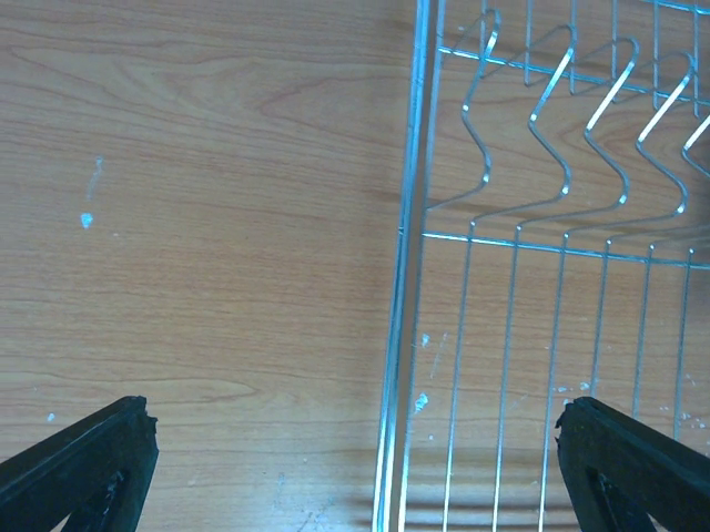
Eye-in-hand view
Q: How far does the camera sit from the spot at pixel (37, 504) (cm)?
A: roughly 6.2 cm
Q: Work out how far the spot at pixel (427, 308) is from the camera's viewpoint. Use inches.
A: roughly 10.6 in
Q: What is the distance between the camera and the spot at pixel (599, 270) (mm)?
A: roughly 291 mm
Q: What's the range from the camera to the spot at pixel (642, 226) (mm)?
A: roughly 298 mm
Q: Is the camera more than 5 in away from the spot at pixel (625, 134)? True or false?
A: true
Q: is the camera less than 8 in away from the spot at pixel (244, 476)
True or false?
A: false
